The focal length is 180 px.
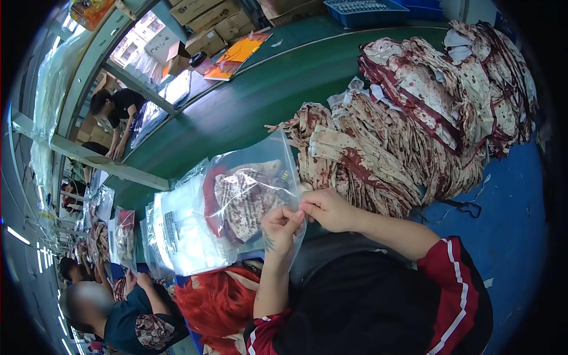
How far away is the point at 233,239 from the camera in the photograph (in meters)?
0.466

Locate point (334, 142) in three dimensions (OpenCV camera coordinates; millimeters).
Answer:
(134, -97, 422)

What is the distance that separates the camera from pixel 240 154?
0.488 metres

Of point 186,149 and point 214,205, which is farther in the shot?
point 186,149

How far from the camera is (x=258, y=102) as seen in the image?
2.166ft

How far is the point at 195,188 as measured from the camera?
0.579 m

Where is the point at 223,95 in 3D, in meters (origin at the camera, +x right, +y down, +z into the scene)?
(-0.246, -0.383, 0.721)

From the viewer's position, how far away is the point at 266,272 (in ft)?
1.140

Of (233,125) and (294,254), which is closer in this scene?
(294,254)

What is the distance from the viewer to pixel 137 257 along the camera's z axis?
67.7cm

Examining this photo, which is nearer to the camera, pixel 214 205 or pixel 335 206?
pixel 335 206

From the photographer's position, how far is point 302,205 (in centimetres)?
33.7

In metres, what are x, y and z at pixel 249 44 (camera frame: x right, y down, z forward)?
(-0.162, -0.748, 0.777)

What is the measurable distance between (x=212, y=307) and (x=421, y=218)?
4.141 feet

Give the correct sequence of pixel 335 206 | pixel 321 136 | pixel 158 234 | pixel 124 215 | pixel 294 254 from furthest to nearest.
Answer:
pixel 124 215 > pixel 158 234 > pixel 321 136 > pixel 294 254 > pixel 335 206

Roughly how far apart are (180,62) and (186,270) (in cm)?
206.0

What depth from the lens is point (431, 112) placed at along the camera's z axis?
0.286m

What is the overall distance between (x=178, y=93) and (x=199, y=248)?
861mm

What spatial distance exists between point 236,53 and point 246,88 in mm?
341

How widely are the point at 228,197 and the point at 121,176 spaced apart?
16.90 inches

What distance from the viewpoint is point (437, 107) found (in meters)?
0.271

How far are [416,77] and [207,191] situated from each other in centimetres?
63.5

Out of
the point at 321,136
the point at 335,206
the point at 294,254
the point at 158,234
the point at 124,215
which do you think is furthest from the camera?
the point at 124,215
